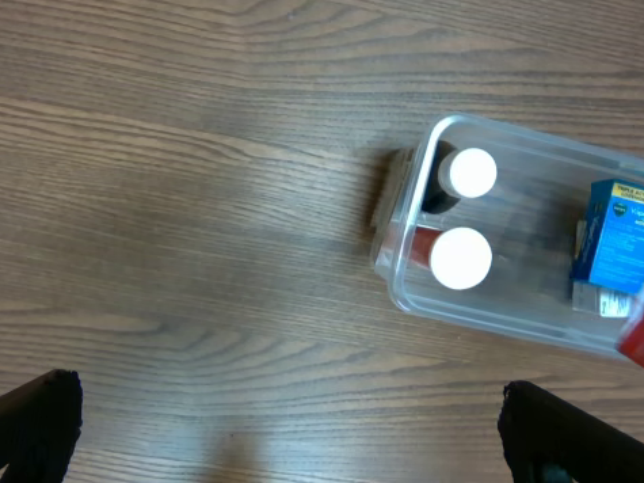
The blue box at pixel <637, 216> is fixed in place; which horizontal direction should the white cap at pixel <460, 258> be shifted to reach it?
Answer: Right
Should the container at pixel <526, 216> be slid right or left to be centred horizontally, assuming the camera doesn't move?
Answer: Left
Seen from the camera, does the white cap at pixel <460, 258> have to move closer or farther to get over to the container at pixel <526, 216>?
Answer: Farther
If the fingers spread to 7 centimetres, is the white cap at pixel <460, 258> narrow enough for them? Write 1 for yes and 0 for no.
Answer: 1
